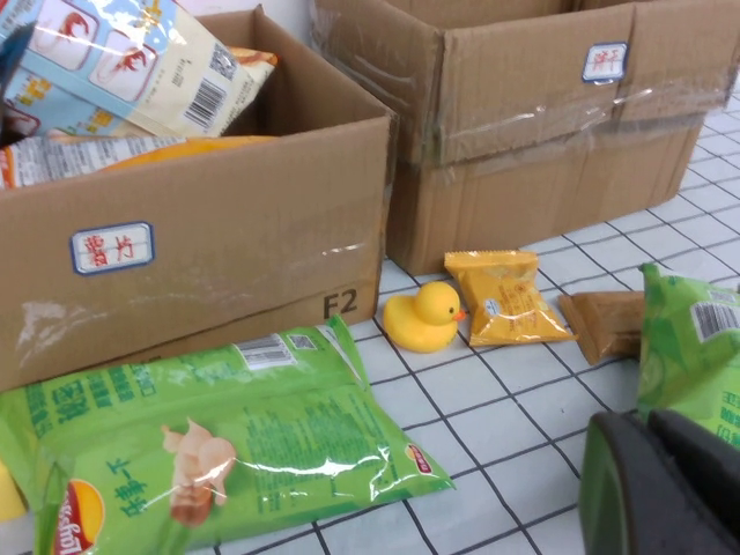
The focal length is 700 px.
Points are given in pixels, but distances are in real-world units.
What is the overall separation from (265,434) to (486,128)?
0.246 m

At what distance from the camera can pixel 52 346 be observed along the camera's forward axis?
1.162 ft

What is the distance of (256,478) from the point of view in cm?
31.8

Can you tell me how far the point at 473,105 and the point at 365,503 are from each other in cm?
24.7

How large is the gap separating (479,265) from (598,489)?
40.7 cm

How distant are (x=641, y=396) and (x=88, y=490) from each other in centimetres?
29.2

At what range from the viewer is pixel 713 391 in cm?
35.6

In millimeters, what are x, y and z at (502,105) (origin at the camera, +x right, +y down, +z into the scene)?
(87, -116, 448)

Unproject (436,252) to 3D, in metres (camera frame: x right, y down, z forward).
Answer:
(0.052, -0.025, 0.511)

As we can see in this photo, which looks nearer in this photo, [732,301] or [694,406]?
[694,406]

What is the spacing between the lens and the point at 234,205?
1.192 ft

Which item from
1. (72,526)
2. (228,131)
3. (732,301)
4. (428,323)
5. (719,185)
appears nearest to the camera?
(72,526)

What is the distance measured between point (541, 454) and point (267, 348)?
16.9 cm

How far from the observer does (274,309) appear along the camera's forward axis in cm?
42.1

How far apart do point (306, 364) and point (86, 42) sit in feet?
0.727

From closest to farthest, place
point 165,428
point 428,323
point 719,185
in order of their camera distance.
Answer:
point 165,428 < point 428,323 < point 719,185

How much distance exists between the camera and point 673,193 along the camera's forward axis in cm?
63.5

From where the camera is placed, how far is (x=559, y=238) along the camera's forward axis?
578mm

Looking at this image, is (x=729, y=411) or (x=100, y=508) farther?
(x=729, y=411)

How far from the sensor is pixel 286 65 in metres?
0.500

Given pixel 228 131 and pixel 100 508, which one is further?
pixel 228 131

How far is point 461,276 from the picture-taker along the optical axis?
1.638 feet

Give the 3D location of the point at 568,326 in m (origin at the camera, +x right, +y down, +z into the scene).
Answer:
(0.142, 0.028, 0.492)
